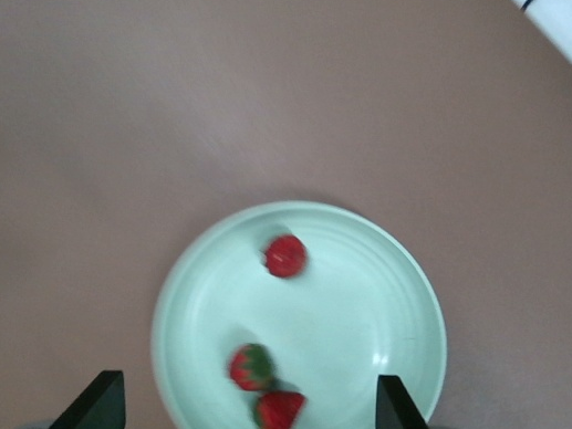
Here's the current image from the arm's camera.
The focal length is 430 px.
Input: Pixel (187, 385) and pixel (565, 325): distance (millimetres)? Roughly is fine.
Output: 274 millimetres
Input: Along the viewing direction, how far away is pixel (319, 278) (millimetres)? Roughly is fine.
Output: 309 millimetres
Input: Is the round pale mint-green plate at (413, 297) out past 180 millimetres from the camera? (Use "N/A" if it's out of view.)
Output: yes
